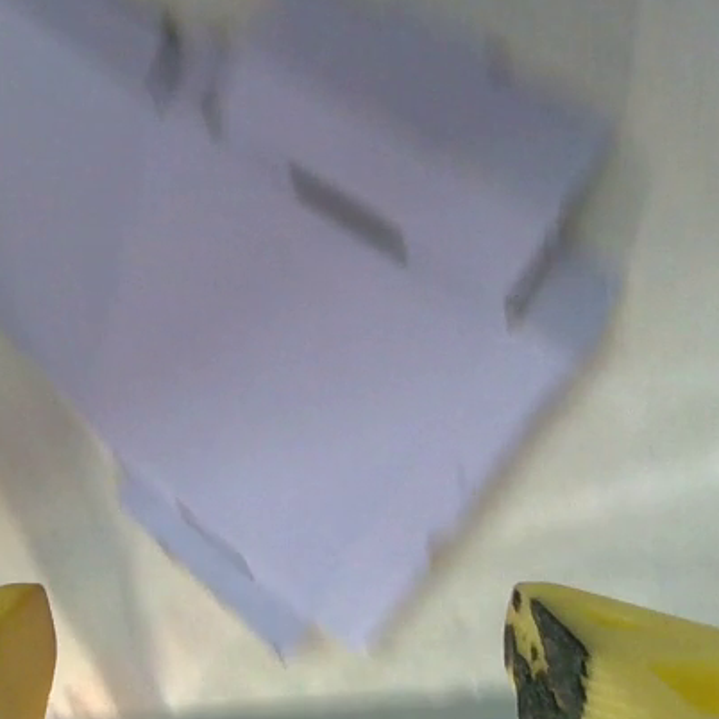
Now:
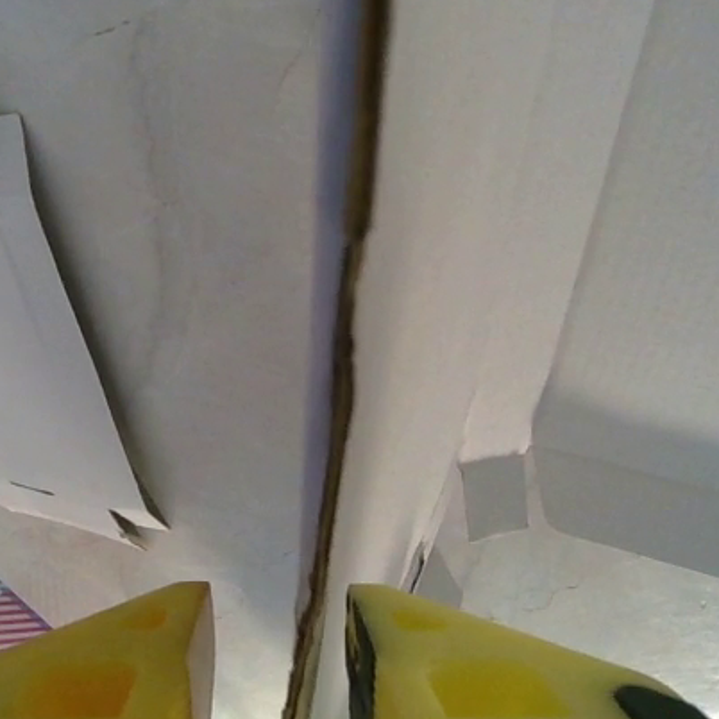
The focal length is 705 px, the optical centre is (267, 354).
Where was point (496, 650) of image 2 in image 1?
on the gripper
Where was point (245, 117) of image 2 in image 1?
out of view
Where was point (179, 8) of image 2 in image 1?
out of view
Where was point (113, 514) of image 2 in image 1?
out of view
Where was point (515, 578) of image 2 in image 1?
[143, 468]
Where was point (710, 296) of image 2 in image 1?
[211, 245]
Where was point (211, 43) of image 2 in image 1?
out of view
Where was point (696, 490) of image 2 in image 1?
[222, 397]
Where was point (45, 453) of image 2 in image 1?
out of view
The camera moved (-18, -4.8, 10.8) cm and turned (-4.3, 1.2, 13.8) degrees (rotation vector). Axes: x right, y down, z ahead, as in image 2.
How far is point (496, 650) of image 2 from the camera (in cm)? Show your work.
In image 1: it moves with the camera, so can't triangulate
Depth ~ 7.1 cm
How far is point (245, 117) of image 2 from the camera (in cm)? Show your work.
In image 1: out of view, so can't triangulate
Depth ~ 25.3 cm
